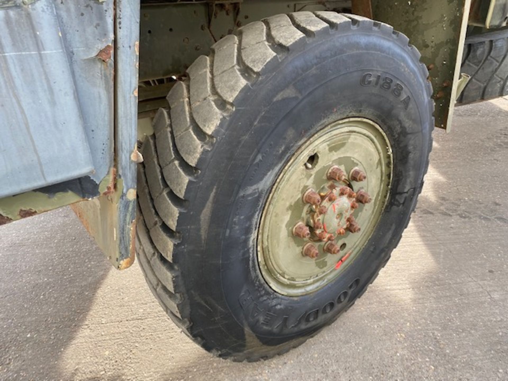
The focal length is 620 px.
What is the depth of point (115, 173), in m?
1.285
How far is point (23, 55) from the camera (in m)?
1.093
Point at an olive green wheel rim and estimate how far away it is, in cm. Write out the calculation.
Position in the image: (327, 214)
Edge pixels: (277, 291), (372, 121)
Span in pixels = sqrt((372 - 277)^2 + (291 - 121)^2) = 195 px
True span: about 54.0 cm
Depth = focal length * true span / span in pixels = 620 * 54.0 / 195 = 171.7 cm
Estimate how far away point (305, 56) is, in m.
1.444
